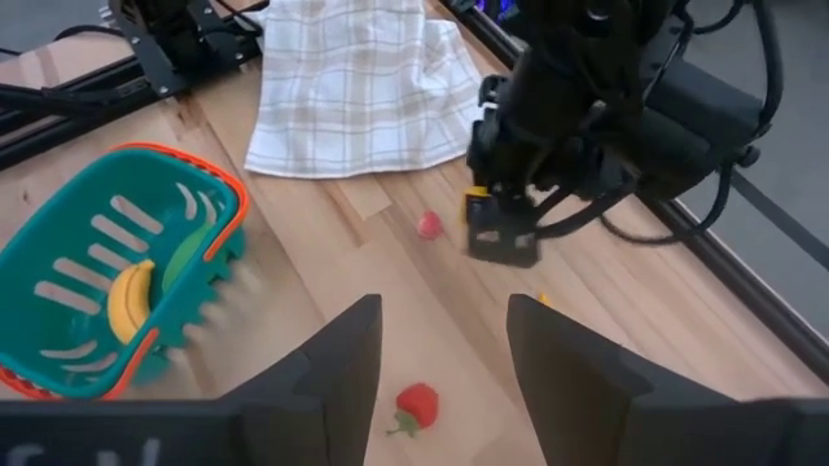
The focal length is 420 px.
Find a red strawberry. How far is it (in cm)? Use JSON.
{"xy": [416, 416], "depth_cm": 37.7}
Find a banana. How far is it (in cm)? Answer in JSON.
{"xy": [127, 302], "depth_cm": 41.3}
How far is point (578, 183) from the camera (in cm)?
29.1
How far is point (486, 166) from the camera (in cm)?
31.6
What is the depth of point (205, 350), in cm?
43.0
